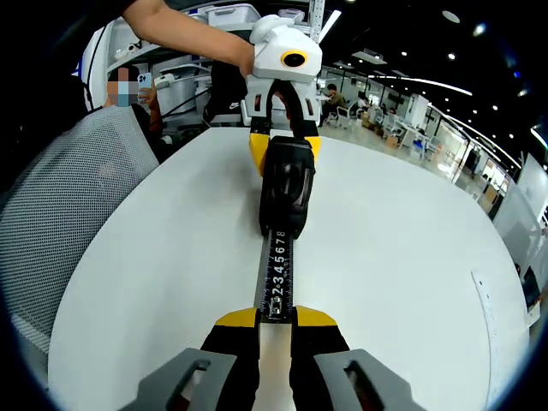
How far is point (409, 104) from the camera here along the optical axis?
11.433 feet

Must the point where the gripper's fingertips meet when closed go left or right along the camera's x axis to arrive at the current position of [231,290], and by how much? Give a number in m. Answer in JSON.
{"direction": "left", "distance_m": 0.040}

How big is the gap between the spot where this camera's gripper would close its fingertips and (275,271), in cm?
2.5

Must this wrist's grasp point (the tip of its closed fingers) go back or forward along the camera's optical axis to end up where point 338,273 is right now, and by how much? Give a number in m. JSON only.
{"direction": "forward", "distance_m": 0.031}

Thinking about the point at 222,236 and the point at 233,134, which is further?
the point at 233,134

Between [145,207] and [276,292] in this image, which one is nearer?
[276,292]

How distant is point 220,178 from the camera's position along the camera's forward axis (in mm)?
262

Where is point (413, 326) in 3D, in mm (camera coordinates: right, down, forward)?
(131, 103, 113)

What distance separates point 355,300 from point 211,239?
14.7 centimetres

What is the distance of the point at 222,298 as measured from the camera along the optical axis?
12.8 centimetres

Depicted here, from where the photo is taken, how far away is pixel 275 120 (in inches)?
35.84

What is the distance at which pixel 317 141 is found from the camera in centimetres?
20.3

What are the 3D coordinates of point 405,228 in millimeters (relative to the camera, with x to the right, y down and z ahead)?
(188, 13, 216)

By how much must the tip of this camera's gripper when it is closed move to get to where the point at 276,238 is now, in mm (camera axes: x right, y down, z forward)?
(-4, -45, 35)

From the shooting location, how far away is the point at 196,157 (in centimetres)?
31.3

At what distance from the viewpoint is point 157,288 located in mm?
123

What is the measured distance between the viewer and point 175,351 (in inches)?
3.51

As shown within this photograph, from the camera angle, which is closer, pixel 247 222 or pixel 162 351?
pixel 162 351

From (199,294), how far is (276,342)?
70 millimetres

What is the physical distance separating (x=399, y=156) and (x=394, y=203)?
381.9 centimetres

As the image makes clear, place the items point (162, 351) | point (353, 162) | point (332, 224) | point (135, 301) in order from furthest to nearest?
point (353, 162), point (332, 224), point (135, 301), point (162, 351)

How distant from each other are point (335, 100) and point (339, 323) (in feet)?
15.926

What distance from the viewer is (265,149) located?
18.4cm

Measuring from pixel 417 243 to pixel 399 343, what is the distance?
5.83 inches

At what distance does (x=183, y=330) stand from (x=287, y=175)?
0.497ft

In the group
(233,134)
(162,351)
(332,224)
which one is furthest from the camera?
(233,134)

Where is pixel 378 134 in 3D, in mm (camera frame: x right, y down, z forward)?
(2715, -2253, 3922)
